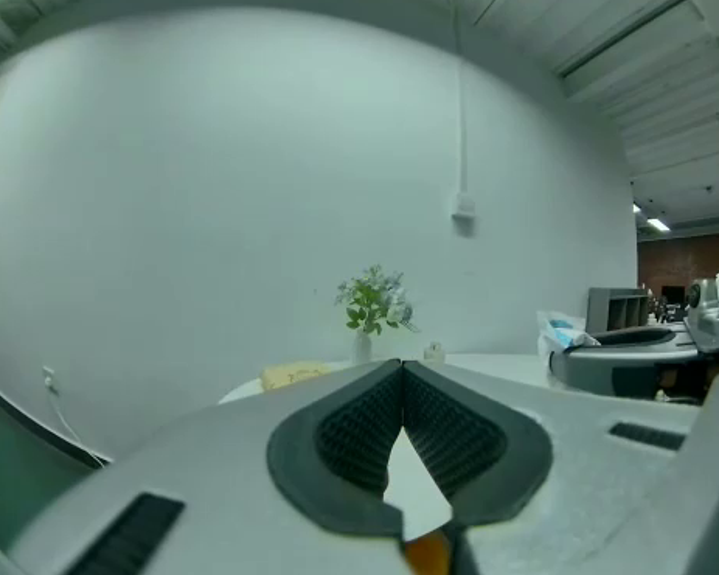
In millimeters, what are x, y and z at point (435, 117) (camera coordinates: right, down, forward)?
(302, -707, 781)

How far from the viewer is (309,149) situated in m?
0.72

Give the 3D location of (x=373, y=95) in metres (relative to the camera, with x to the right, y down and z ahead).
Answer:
(0.031, -0.744, 0.730)

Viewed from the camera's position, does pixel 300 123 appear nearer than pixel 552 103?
Yes

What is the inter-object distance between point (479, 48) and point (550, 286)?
139.5 centimetres

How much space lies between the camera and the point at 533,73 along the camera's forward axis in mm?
859

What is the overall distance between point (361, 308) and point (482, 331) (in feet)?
1.93

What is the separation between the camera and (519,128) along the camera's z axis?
860 mm

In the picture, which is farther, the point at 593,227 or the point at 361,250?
the point at 593,227

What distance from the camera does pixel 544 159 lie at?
90.1 centimetres

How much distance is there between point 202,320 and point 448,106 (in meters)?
1.26

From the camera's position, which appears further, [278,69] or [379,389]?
[278,69]

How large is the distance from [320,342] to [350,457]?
0.73m

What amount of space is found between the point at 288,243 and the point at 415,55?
102.4cm

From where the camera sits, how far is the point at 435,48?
746 mm

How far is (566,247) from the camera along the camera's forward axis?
0.96m

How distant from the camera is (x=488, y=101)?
0.82 m

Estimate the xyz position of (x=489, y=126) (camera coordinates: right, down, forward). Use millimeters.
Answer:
(601, -750, 829)

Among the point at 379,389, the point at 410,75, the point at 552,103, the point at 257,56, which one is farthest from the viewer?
the point at 552,103

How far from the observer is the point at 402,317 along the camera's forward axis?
1.788ft

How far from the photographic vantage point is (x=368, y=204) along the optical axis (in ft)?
2.53

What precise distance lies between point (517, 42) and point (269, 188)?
1.80 metres

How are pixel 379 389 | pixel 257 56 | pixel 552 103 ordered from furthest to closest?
pixel 552 103
pixel 257 56
pixel 379 389
